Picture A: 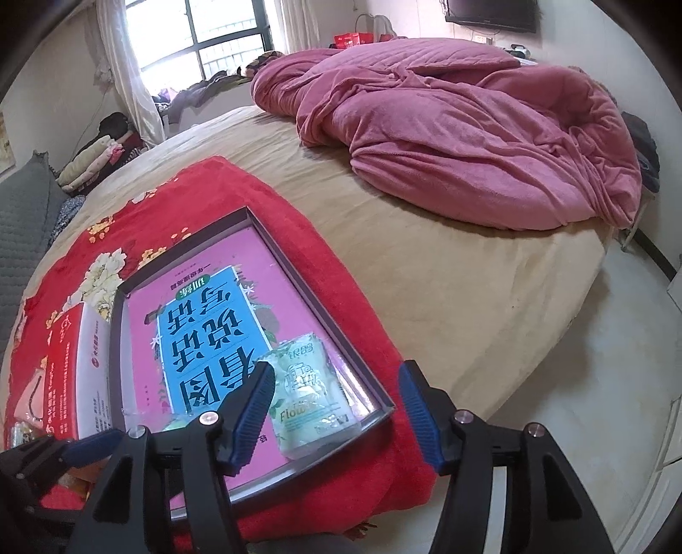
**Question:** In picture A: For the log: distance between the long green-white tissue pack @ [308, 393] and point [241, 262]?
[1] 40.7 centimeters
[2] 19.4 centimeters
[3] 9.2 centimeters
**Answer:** 2

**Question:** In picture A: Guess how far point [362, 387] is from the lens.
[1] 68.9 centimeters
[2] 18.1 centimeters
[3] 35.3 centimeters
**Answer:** 2

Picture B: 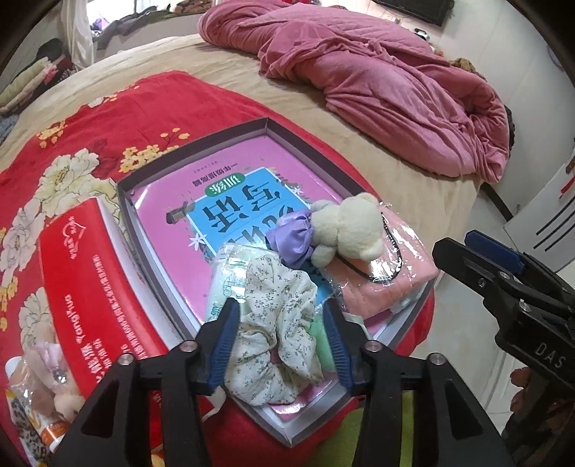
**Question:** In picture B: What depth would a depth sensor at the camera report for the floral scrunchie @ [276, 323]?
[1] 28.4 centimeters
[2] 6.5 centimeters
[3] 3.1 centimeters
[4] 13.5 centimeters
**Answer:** 4

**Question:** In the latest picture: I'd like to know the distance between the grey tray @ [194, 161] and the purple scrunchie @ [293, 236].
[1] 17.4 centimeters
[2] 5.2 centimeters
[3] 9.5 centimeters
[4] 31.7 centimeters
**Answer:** 1

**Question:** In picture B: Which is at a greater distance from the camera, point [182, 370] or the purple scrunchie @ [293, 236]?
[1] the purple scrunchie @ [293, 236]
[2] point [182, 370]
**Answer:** 1

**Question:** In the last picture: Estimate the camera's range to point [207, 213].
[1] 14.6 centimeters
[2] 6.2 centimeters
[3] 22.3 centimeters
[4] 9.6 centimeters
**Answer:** 3

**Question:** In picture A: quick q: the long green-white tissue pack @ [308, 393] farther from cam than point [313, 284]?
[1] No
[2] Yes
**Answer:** 1

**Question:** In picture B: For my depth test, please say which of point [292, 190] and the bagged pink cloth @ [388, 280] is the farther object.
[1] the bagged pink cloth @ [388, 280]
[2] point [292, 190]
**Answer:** 2

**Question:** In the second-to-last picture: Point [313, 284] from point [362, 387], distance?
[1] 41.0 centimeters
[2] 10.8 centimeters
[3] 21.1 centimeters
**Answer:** 2

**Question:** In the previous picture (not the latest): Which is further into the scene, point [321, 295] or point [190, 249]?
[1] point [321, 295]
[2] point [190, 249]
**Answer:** 2

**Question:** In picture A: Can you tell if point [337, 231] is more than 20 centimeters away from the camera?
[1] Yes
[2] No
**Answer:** 1

